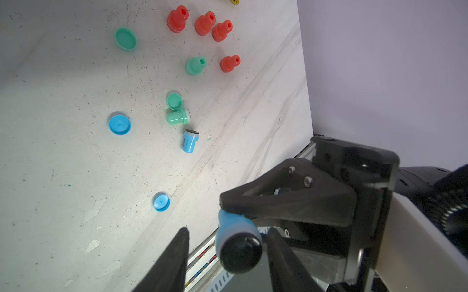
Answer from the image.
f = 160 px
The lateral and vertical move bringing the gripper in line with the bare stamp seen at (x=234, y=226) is 2 mm to the right and 7 mm up.
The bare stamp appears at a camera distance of 93 mm.
